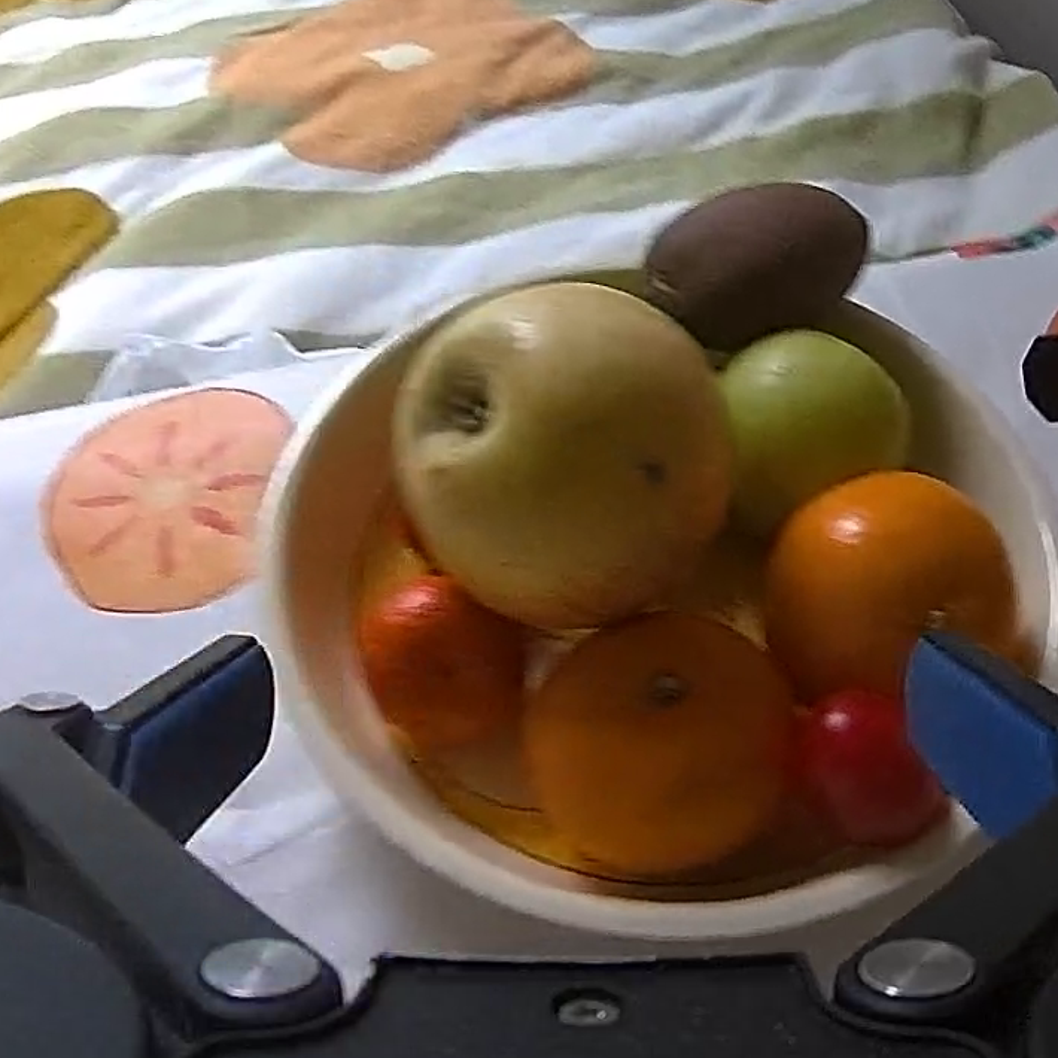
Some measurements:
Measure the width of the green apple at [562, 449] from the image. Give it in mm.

Approx. 69 mm

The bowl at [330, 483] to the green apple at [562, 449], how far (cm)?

Approx. 10.0 cm

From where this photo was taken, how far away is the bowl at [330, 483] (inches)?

Approx. 11.4 in

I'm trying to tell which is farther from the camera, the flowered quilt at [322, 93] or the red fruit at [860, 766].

The flowered quilt

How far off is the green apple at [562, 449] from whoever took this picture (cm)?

Approx. 21.2 cm

